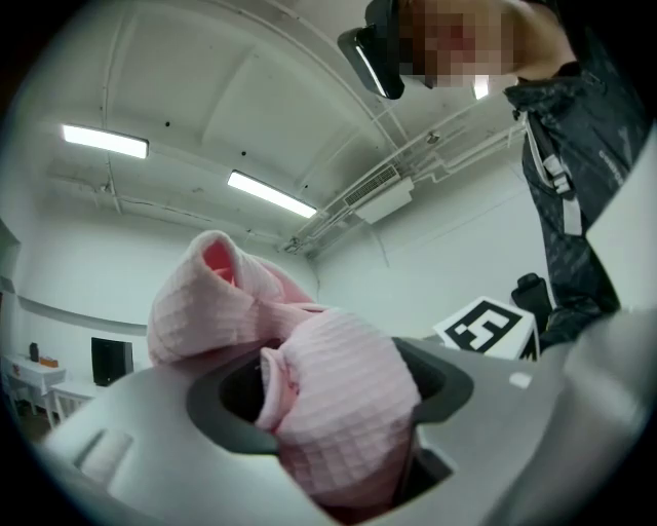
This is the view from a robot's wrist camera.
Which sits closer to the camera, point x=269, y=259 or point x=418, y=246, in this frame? point x=418, y=246
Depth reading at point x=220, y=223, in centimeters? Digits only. 220
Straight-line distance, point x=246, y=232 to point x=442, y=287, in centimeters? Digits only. 329
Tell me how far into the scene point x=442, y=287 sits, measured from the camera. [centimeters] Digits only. 195
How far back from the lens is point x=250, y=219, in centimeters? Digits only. 250
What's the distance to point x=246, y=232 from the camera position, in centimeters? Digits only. 254
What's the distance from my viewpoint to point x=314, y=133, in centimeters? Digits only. 163
